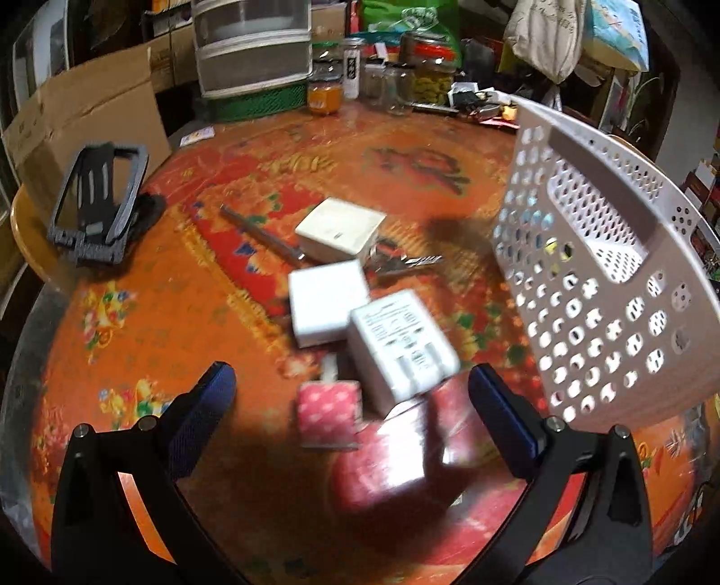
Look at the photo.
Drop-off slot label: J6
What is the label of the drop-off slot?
The drop-off slot is labelled J6.
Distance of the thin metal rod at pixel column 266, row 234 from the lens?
I'd say 215 millimetres.
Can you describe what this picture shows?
A gripper reaches over a patterned orange table holding several small box-like objects, with a plastic basket on the right and jars and drawers at the back.
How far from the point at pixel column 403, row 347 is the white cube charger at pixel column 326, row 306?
About 50 millimetres.
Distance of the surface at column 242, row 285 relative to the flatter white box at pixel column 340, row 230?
It's about 80 millimetres.
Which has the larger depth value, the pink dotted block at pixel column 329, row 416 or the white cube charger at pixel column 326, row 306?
The white cube charger.
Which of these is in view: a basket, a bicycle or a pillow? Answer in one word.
Basket
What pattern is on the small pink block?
It has light polka dots.
